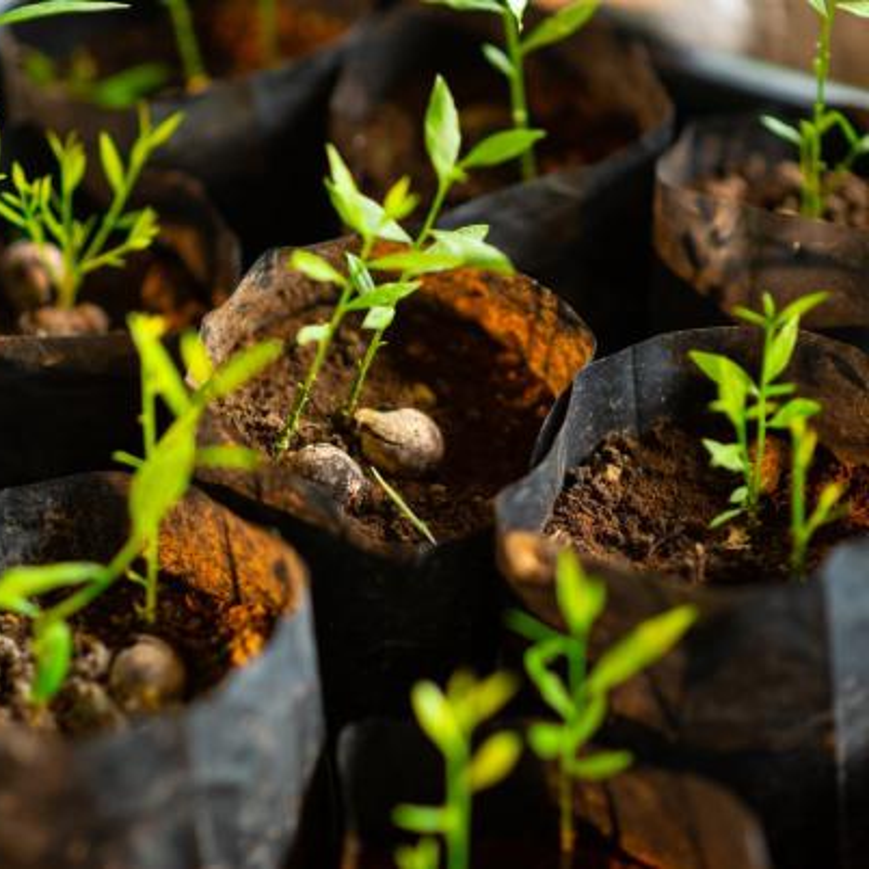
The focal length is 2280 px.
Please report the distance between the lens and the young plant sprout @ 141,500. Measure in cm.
It's about 44.9 centimeters away.

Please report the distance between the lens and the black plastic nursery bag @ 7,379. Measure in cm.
It's about 56.8 centimeters away.

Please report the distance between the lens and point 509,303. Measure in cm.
It's about 57.6 centimeters away.

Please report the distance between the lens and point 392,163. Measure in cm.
It's about 67.0 centimeters away.

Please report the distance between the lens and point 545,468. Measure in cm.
It's about 50.5 centimeters away.

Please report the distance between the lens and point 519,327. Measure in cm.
It's about 57.6 centimeters away.

